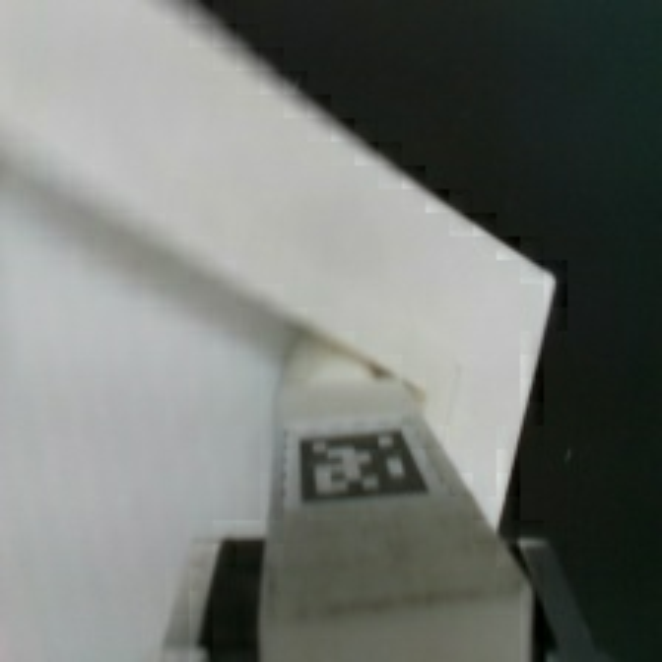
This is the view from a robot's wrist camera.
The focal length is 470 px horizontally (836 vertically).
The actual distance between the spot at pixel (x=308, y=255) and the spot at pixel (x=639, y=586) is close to 15.0 cm.
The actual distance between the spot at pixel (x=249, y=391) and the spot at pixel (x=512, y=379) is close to 7.6 cm.
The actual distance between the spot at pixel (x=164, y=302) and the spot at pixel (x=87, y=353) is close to 2.3 cm.
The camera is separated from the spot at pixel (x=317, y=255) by 11.5 cm.
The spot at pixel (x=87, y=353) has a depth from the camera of 13.6 cm.
